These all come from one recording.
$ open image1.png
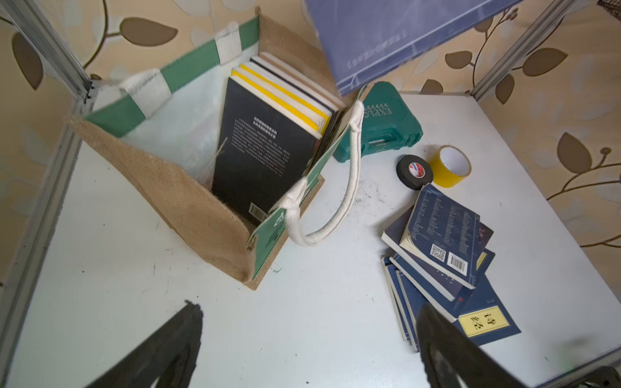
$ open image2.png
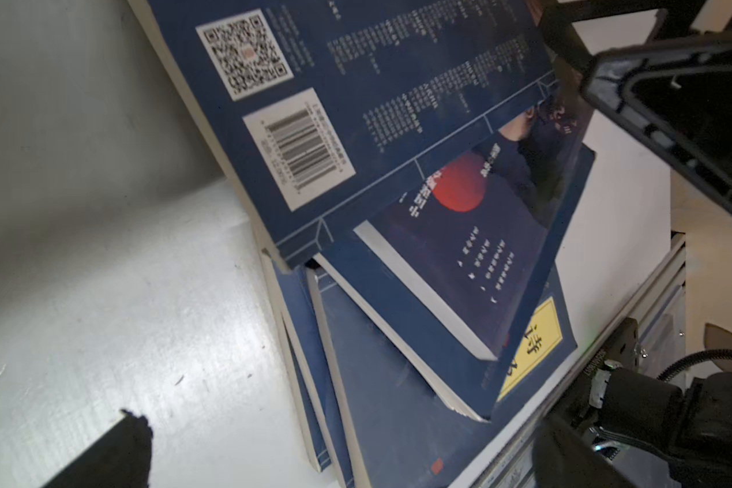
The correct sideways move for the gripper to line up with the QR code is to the left.
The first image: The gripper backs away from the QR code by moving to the left.
